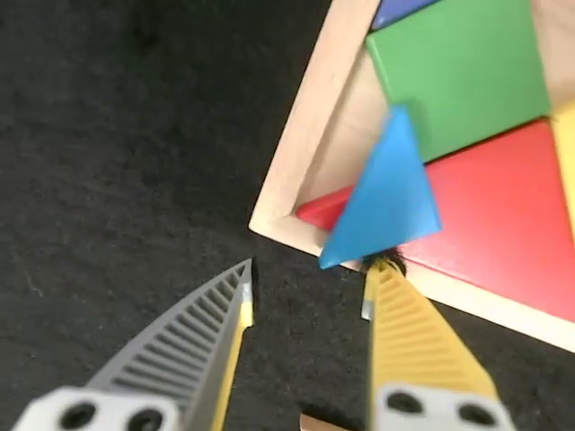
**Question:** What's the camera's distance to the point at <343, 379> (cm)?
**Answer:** That's 14.0 cm.

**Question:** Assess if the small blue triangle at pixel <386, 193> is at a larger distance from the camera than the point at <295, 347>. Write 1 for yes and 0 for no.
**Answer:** 0

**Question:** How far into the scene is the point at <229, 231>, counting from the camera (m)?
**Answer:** Estimated at 0.122 m.

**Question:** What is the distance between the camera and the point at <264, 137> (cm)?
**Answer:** Close to 11.1 cm.

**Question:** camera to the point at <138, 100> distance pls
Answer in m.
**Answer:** It's about 0.109 m away.

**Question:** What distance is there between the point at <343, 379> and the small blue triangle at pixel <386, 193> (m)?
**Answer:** approx 0.073 m

